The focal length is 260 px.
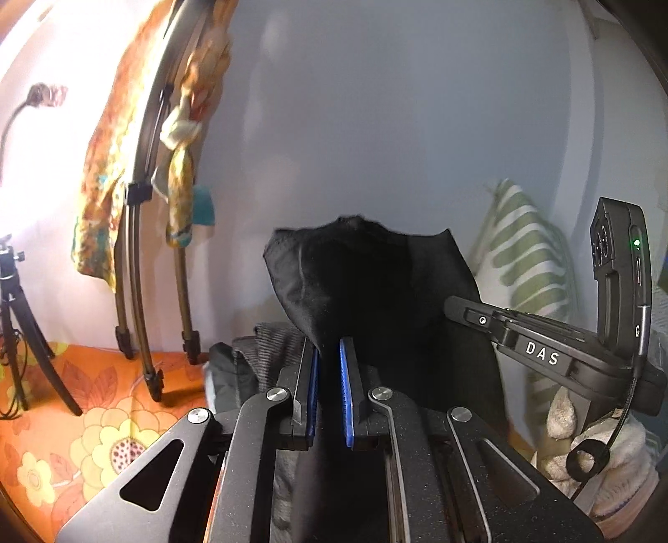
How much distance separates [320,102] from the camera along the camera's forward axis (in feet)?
0.87

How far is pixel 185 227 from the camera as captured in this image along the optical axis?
209mm

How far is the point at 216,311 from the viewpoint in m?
0.34

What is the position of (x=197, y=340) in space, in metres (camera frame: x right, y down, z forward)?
(-0.189, 0.089, 0.327)

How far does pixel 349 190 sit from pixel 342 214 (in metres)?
0.04

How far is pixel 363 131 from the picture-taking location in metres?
0.30

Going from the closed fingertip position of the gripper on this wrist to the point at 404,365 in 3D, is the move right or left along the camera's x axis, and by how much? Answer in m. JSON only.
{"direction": "right", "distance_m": 0.045}

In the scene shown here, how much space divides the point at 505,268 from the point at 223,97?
558 millimetres

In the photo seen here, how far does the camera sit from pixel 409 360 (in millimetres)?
148

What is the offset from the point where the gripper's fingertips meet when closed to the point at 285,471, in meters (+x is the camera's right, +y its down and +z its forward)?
(-0.034, 0.113, 0.024)

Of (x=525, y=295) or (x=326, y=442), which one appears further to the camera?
(x=525, y=295)

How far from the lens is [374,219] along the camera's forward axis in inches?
14.98

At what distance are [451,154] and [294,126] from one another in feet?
0.93

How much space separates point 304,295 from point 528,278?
517 millimetres

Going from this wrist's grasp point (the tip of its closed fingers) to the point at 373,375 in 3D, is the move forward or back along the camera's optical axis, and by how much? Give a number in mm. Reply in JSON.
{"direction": "back", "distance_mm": 39}

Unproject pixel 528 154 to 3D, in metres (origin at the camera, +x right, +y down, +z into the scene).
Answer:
(0.531, -0.330, 0.480)

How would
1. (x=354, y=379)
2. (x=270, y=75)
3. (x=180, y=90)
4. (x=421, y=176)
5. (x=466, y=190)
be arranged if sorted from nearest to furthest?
(x=354, y=379), (x=180, y=90), (x=270, y=75), (x=421, y=176), (x=466, y=190)

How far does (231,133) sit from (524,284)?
1.873 ft

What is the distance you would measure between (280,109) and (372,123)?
0.417 ft

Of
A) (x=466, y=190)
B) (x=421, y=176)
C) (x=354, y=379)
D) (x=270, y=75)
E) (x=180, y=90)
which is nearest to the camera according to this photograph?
(x=354, y=379)

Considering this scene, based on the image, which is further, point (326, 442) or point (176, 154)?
point (176, 154)

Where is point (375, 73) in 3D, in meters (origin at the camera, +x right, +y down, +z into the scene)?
(0.062, -0.277, 0.266)

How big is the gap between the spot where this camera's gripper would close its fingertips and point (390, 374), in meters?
0.04

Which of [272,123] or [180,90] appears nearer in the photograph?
[180,90]

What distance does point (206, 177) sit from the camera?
25.7cm

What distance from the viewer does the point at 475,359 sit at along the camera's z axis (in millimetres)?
152

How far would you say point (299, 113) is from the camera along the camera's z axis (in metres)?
0.26
